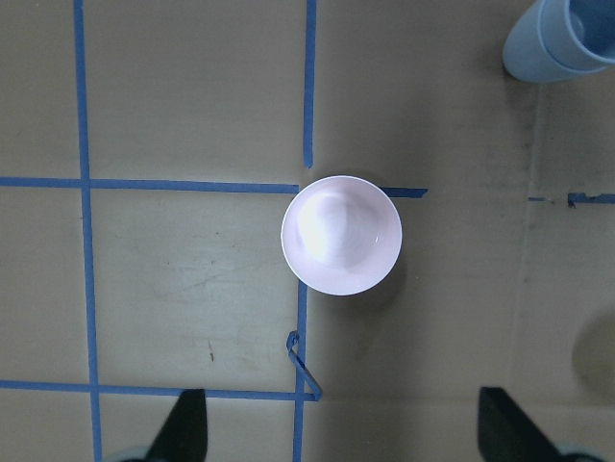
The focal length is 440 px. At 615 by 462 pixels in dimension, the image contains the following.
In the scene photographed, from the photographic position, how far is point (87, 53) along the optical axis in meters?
0.459

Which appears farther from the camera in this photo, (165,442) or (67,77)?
(67,77)

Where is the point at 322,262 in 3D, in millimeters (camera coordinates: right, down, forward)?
(12, 35, 484)

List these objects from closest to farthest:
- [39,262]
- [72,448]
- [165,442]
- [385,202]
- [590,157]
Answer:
[165,442] → [385,202] → [590,157] → [39,262] → [72,448]

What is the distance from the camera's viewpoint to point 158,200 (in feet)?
1.579

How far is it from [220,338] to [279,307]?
7.6cm

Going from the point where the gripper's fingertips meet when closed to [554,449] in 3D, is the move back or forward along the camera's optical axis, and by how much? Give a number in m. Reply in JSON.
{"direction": "back", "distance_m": 0.047}

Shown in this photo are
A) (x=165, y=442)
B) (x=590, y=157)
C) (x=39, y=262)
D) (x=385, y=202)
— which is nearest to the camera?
(x=165, y=442)

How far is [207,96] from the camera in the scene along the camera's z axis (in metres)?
0.463

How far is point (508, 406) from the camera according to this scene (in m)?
0.129

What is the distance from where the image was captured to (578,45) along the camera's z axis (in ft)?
1.064

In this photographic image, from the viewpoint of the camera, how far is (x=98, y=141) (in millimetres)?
473

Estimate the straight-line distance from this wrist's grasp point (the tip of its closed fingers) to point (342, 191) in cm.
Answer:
31.7

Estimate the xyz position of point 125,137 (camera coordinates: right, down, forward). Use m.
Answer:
(-0.198, -0.099, 0.471)

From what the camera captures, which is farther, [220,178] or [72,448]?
[72,448]

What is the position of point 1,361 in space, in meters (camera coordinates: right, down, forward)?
(-0.361, 0.152, 0.514)

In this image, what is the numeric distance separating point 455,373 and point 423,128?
27.6 cm

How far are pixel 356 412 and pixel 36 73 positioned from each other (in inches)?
19.98

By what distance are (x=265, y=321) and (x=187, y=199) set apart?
160mm

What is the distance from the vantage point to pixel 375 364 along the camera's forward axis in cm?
50.5

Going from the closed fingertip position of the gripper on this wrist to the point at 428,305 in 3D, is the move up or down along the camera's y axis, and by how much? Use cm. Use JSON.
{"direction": "down", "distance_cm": 2.5}

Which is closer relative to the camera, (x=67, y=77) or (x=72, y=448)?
(x=67, y=77)

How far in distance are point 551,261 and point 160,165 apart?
434mm

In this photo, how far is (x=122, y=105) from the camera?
466mm

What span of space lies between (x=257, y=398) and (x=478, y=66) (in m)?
0.435

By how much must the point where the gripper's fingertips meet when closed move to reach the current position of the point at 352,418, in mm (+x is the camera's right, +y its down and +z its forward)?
(35, 160, 356)

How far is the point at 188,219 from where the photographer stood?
0.484 metres
